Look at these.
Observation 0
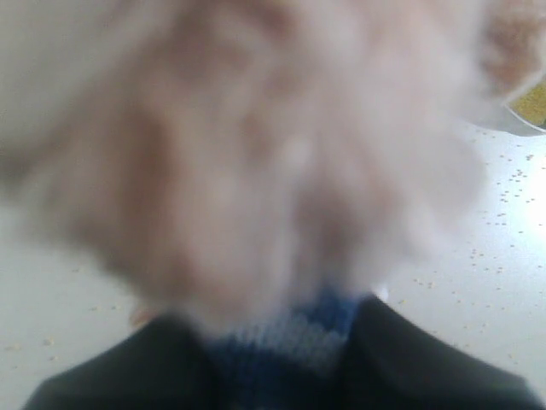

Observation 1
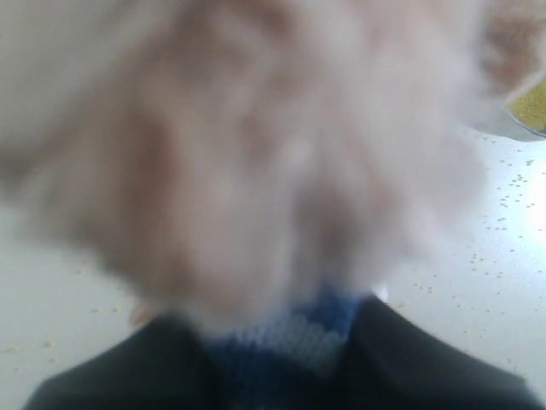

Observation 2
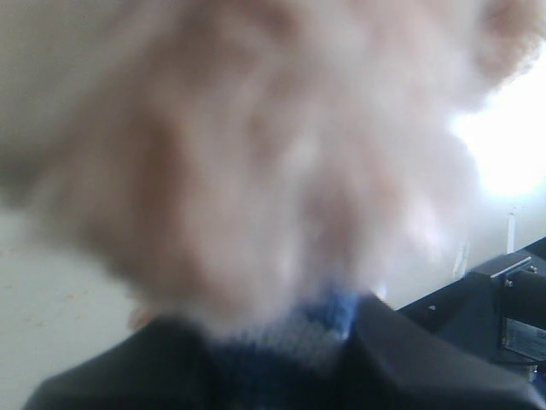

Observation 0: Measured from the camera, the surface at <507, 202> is 32.0cm away.
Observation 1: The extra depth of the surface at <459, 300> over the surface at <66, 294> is 9.8cm.
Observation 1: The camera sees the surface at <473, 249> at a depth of 30.5cm.
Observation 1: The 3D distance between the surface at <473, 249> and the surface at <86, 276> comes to 25.6cm.
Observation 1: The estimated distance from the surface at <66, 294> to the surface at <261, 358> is 14.4cm.
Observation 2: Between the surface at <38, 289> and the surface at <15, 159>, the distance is 6.4cm.
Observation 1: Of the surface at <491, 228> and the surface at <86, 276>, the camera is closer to the surface at <86, 276>.
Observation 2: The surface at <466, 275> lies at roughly 49.4cm from the camera.
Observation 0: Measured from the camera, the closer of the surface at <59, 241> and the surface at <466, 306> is the surface at <59, 241>.
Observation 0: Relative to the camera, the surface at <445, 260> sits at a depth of 29.4cm.
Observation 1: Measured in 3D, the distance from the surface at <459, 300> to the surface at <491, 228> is 6.0cm.
